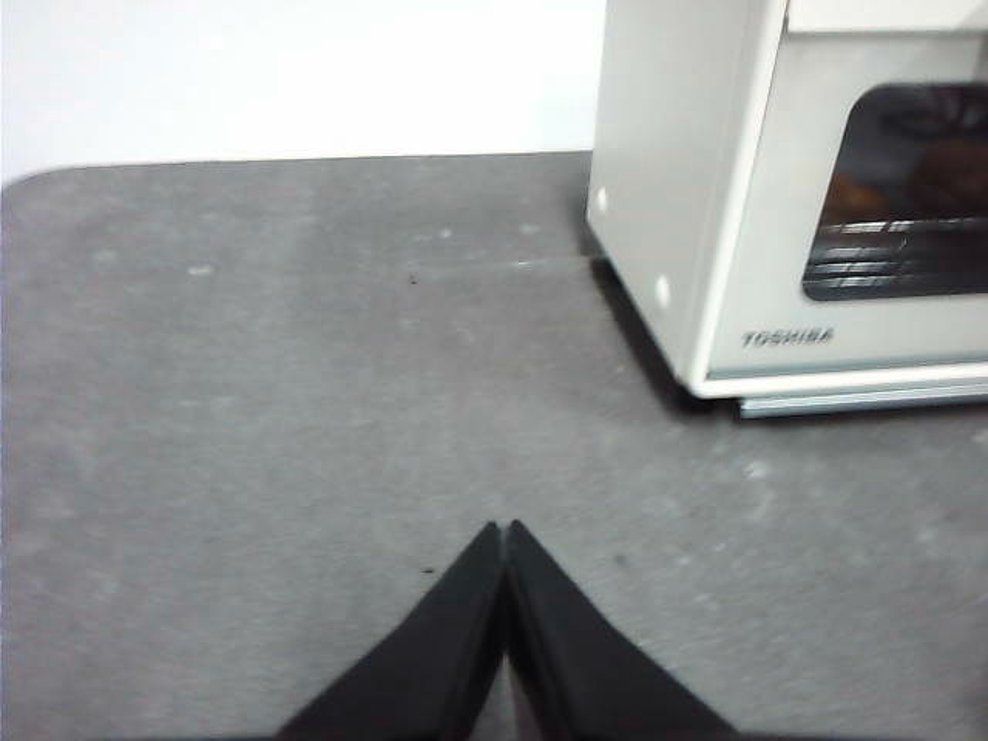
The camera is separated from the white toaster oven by 27.0 centimeters.
